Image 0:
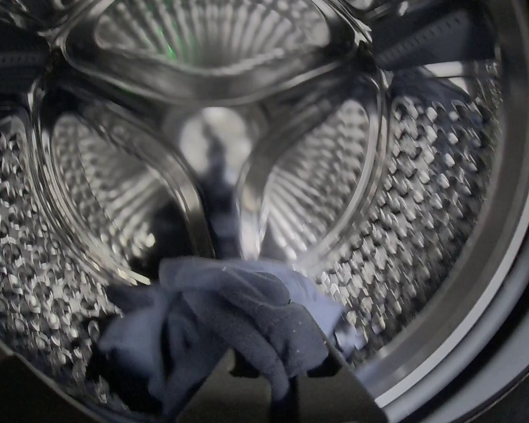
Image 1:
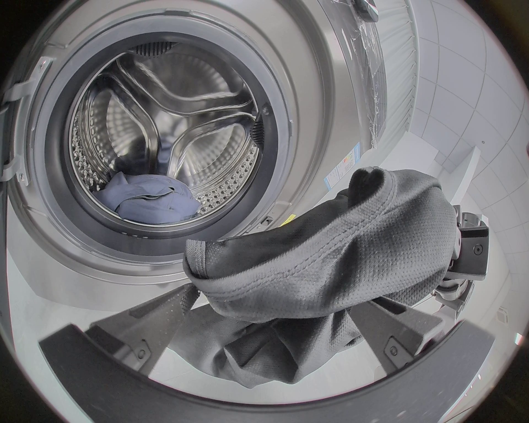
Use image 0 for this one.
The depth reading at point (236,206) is 0.24 m.
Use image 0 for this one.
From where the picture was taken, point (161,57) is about 0.16 m away.
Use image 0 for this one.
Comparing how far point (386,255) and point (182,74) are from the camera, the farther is point (386,255).
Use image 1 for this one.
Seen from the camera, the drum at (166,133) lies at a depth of 0.30 m.
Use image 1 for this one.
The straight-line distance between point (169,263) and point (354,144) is 0.42 m.
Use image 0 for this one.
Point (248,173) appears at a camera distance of 0.23 m.
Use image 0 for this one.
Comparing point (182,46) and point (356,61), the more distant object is point (356,61).
